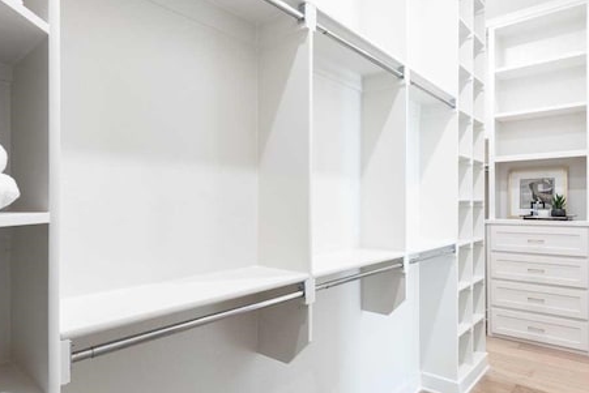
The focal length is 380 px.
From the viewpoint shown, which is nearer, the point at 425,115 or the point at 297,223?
the point at 297,223

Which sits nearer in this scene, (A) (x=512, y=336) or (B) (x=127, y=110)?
(B) (x=127, y=110)

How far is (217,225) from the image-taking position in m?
1.29

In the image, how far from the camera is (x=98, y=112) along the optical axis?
3.36 feet

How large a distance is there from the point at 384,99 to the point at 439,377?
1.87 metres

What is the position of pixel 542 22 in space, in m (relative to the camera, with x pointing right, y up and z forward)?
(2.36, 1.65, 3.46)

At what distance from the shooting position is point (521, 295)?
324 centimetres

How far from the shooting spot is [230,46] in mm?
1330

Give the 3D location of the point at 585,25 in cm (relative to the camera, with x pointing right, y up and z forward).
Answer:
(264, 155, 328)

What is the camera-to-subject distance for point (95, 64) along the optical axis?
1.02m

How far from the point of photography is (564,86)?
133 inches

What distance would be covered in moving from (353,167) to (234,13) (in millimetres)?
939

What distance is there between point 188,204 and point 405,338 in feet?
6.07

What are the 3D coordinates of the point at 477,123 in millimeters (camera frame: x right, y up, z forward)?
(1378, 549, 2762)

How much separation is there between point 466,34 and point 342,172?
1.61m

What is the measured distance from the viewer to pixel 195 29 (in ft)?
4.05

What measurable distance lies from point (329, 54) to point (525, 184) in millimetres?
2860

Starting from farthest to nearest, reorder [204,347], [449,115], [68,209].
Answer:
[449,115] → [204,347] → [68,209]

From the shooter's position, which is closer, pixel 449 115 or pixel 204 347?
pixel 204 347

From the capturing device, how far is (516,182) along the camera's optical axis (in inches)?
141

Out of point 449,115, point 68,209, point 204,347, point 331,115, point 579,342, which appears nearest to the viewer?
point 68,209

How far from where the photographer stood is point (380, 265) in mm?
1878

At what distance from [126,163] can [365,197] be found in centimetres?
121
